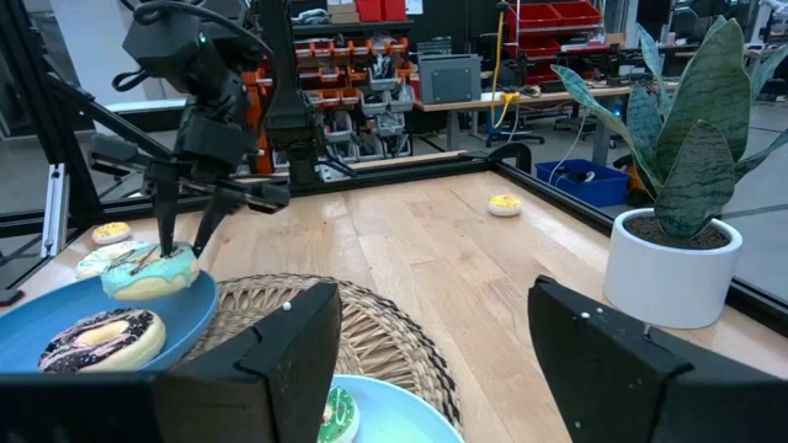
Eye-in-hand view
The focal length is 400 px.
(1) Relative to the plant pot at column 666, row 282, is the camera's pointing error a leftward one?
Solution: yes
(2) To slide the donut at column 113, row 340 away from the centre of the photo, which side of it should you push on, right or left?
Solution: right
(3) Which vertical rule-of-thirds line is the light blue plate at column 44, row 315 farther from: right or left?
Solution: right
